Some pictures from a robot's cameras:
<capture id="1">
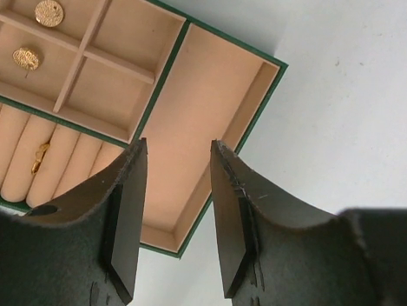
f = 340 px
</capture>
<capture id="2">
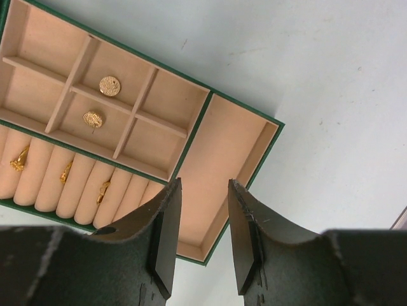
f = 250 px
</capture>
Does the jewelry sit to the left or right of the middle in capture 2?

Left

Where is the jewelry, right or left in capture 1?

Left

